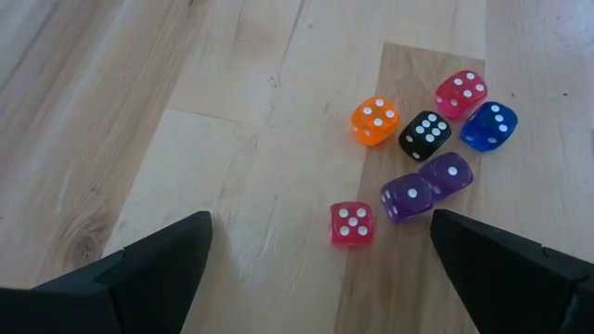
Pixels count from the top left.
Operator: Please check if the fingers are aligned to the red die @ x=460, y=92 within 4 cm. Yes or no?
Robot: No
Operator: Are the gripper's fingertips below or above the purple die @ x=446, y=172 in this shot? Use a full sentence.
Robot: In the shot, the gripper's fingertips are below the purple die @ x=446, y=172.
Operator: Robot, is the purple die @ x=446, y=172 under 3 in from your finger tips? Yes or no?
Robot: Yes
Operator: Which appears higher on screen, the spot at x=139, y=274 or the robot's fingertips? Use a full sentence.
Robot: The robot's fingertips are higher in the image.
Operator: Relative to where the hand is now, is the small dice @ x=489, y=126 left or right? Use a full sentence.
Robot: With the gripper as reference, the small dice @ x=489, y=126 sits to the right.
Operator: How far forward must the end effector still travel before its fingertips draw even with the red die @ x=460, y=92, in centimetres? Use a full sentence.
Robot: Looking down the gripper's axis, the fingertips are behind the red die @ x=460, y=92 by 2.3 cm.
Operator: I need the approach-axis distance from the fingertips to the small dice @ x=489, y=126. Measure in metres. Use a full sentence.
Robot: Looking down the gripper's axis, the fingertips are behind the small dice @ x=489, y=126 by 0.013 m.
